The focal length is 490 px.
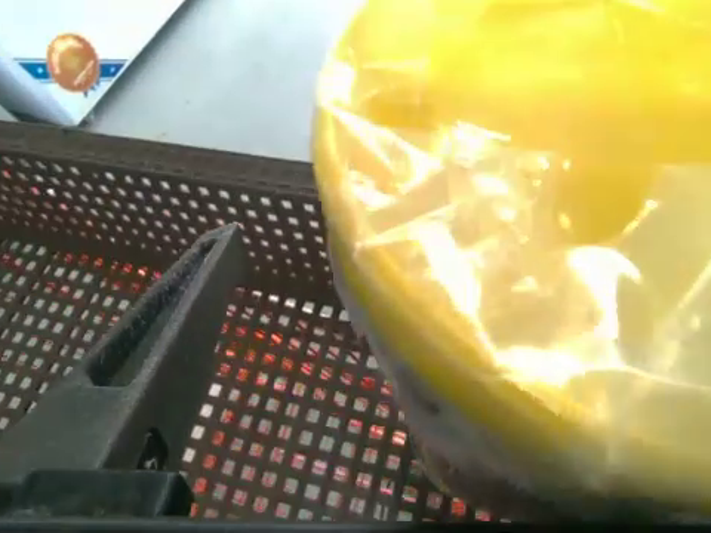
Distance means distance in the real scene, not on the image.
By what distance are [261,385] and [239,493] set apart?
0.05 meters

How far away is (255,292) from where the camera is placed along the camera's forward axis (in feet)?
0.95

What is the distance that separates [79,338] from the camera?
0.29m

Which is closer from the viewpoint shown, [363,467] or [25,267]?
[363,467]

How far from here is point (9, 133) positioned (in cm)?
28.0

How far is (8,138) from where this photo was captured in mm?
278

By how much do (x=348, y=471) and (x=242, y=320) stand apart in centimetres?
10.3

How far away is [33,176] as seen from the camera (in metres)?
0.28

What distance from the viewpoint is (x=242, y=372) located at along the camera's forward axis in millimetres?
269

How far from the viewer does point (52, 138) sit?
0.27m

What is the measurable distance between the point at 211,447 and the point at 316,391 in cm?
5.9

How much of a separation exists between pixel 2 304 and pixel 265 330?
172 millimetres

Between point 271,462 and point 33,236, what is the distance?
8.67 inches

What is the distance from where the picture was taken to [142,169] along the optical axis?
25.1 cm

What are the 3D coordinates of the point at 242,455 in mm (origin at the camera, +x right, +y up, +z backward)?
(-56, -94, -246)

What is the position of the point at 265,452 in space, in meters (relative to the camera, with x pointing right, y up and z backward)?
(-0.044, -0.092, -0.244)

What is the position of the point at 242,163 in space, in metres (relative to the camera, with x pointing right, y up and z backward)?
(-0.055, 0.050, -0.243)

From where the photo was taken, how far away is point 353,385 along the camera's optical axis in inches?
9.91

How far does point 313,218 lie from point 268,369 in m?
0.09
